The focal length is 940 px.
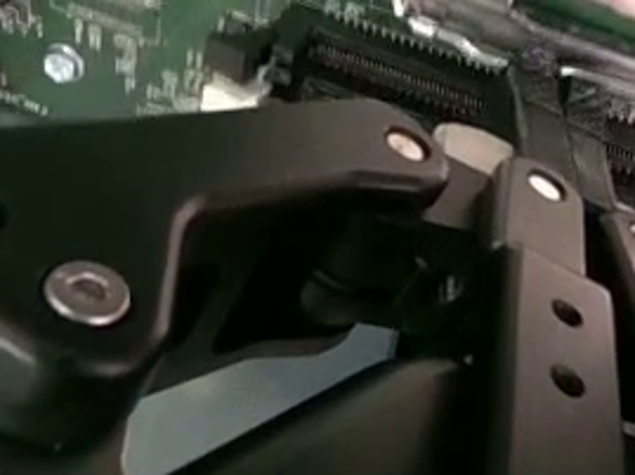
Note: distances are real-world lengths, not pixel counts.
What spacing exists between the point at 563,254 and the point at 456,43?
0.059 m

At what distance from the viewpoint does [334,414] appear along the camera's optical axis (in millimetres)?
80

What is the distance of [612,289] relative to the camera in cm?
11.1

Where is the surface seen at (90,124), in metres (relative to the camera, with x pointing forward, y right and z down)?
(0.090, -0.021, -0.011)

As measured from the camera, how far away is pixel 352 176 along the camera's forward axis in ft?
0.333

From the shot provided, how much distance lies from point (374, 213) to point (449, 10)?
0.173 feet

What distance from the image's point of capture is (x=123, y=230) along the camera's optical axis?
0.267ft

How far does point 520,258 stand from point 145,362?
41mm

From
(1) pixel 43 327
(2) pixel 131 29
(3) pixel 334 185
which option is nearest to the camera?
(1) pixel 43 327

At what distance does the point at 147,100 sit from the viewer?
0.616 feet

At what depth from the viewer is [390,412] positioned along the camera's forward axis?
8.2 cm

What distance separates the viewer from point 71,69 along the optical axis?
0.613 feet

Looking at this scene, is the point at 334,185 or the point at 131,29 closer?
the point at 334,185

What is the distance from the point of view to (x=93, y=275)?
76 mm

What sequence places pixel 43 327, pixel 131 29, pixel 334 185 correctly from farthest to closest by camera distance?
pixel 131 29, pixel 334 185, pixel 43 327

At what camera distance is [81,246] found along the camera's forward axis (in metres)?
0.078

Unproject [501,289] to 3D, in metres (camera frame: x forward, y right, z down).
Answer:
(0.091, 0.018, 0.005)

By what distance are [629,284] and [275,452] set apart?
55 mm

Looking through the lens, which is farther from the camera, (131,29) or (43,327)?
(131,29)

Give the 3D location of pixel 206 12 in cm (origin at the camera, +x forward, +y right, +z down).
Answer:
(16.9, -1.9, -4.0)
